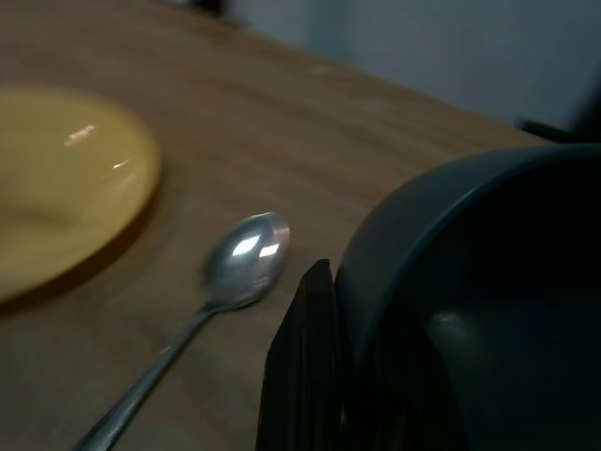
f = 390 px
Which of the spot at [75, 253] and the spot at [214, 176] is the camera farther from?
The spot at [214, 176].

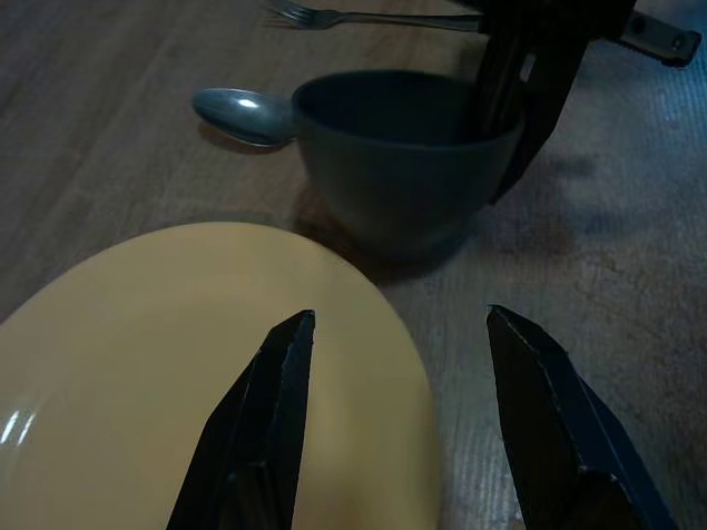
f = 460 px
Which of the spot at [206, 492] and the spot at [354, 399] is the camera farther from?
The spot at [354, 399].

